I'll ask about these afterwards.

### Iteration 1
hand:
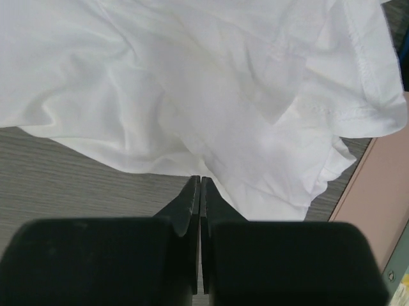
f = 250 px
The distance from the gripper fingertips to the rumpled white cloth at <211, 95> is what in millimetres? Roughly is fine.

53mm.


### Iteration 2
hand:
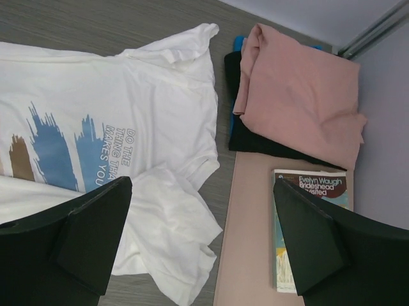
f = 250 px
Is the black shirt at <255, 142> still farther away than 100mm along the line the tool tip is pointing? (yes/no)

Yes.


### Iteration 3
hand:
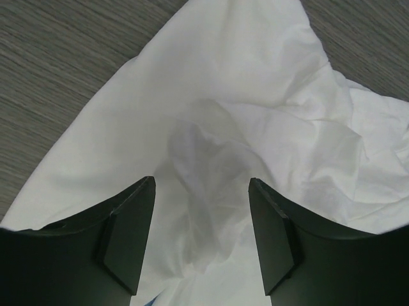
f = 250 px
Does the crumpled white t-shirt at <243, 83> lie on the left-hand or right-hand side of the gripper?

Right.

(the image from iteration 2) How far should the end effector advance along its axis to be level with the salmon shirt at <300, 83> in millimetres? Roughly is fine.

308mm.

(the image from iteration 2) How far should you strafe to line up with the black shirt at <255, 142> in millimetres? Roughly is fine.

88mm right.

